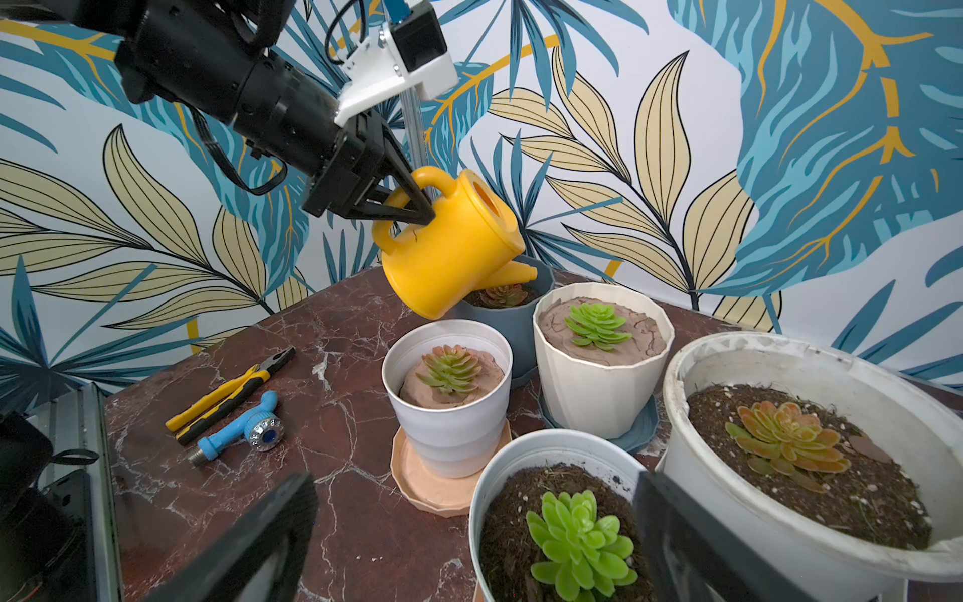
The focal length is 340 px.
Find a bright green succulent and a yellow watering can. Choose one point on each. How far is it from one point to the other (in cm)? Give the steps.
Bright green succulent: pixel (579, 547), depth ≈ 19.8 cm
Yellow watering can: pixel (448, 245), depth ≈ 31.2 cm
Gap across the image ≈ 20.0 cm
Depth gap = 31.2 − 19.8 = 11.4 cm
Straight-line distance = √(gap across the image² + depth gap²) = √(20.0² + 11.4²) = 23.0 cm
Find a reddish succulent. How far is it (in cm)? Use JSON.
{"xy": [503, 296], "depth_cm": 44.0}
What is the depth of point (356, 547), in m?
0.323
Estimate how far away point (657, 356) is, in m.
0.300
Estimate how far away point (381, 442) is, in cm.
41.3
